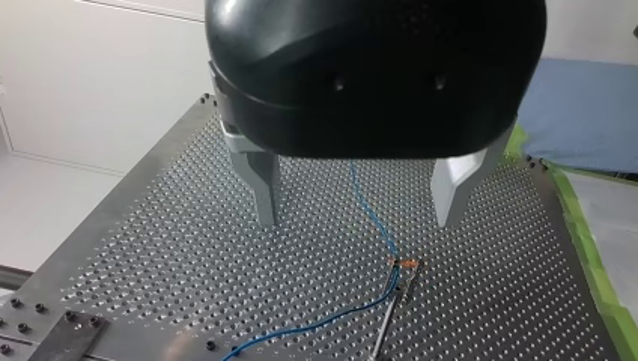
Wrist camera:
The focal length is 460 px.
<question>the depth at the spot at pixel x=382, y=337? Write numbers in words.</question>
<answer>fifty-four centimetres</answer>
<question>The spot at pixel x=109, y=170 and the spot at pixel x=580, y=32: distance? Write numbers in words.</question>
<answer>one hundred seventy-eight centimetres</answer>
<question>How far is the spot at pixel x=283, y=181 from where the picture was taken? Write numbers in words.</question>
<answer>eighty-five centimetres</answer>
<question>What's the camera's distance to the spot at pixel x=571, y=328? Write numbers in words.</question>
<answer>sixty-five centimetres</answer>
<question>The spot at pixel x=598, y=148 to the spot at pixel x=476, y=343, how far? Write numbers in words.</question>
<answer>seventy-five centimetres</answer>
<question>Which of these is closer to the viewer: the spot at pixel x=476, y=343 or the spot at pixel x=109, y=170?</question>
<answer>the spot at pixel x=476, y=343</answer>
<question>which is deeper the spot at pixel x=598, y=148 or the spot at pixel x=580, y=32</question>
<answer>the spot at pixel x=580, y=32</answer>
<question>What distance is there between the spot at pixel x=571, y=328 and the spot at pixel x=382, y=337? Write numbers in words.</question>
<answer>thirty centimetres</answer>
